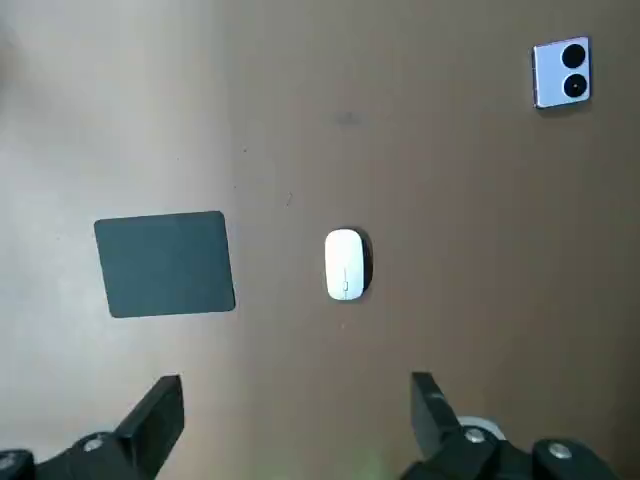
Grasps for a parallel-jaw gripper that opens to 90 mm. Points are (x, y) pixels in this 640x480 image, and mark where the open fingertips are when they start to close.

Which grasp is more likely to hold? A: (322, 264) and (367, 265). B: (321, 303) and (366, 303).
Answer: A

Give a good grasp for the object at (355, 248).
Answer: [[320, 265], [369, 262]]

